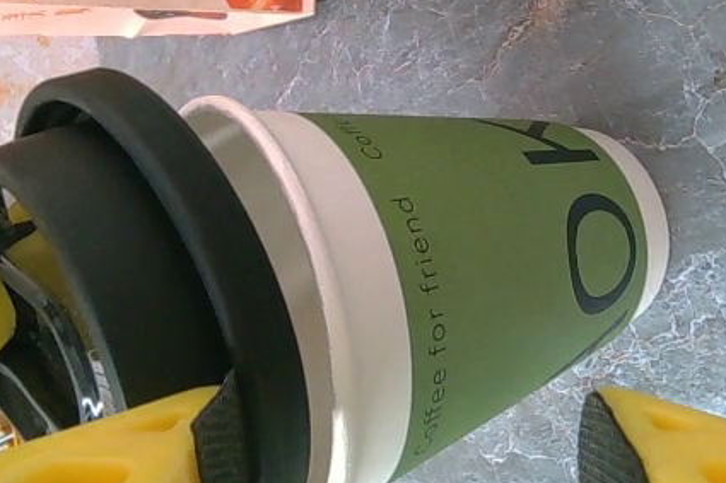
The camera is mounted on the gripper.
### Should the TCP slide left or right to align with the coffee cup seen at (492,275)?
right

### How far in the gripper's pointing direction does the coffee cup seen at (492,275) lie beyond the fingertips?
approximately 3.0 centimeters

